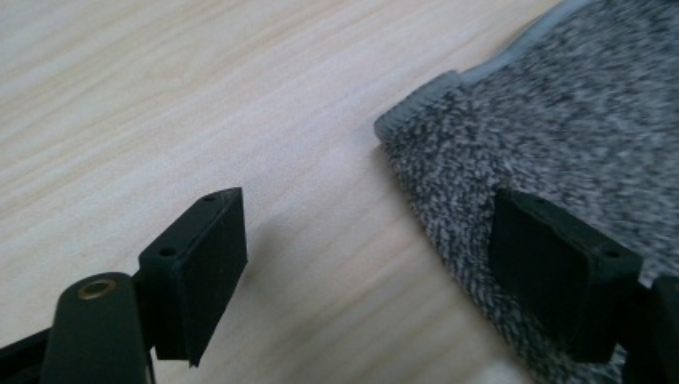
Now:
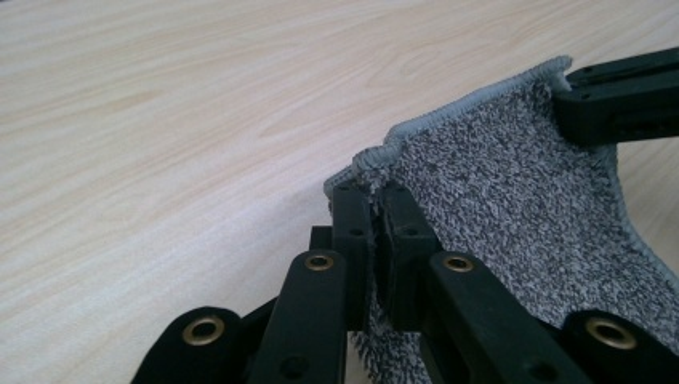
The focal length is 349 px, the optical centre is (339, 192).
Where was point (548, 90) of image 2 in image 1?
moved
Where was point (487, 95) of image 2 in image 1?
moved
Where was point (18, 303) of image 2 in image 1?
[71, 170]
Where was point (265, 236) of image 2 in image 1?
[351, 95]
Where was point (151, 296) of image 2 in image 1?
[217, 166]
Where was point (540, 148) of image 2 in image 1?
moved
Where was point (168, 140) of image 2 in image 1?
out of view
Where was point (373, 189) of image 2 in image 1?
moved
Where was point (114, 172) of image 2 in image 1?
[158, 19]
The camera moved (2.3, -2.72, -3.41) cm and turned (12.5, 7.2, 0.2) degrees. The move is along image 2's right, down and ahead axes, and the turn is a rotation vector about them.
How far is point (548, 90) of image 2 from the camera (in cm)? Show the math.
Match in image 1: it moved, so can't triangulate
Estimated depth ≈ 13.9 cm
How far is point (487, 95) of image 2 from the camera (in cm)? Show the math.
Match in image 1: it moved, so can't triangulate
Estimated depth ≈ 13.6 cm
